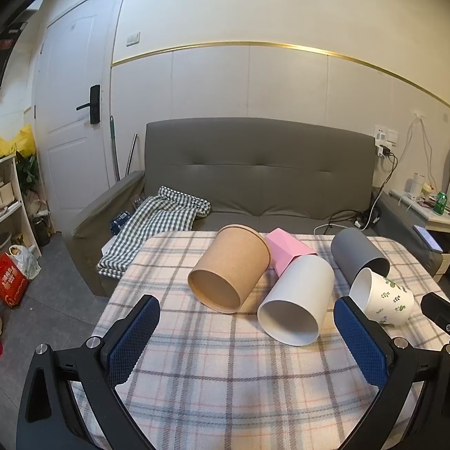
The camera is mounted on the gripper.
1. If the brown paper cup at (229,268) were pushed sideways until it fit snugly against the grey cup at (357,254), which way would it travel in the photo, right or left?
right
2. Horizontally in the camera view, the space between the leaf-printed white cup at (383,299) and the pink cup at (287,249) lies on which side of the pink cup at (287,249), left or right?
right
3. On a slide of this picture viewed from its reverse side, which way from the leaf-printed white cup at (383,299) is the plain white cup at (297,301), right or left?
right
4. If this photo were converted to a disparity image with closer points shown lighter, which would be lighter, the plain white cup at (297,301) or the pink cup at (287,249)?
the plain white cup
